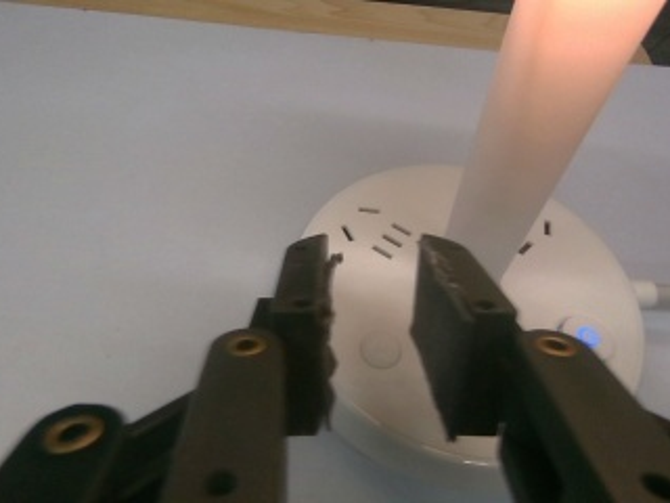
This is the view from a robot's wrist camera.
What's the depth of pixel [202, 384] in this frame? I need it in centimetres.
Around 6.3 centimetres.
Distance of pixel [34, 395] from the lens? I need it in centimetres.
Around 15.4 centimetres.
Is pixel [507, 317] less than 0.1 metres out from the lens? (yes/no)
yes
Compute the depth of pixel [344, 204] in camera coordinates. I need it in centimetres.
17.3 centimetres or so.
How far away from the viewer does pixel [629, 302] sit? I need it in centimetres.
Looks like 15.1 centimetres.
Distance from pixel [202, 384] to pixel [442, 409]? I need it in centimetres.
approx 4.6 centimetres
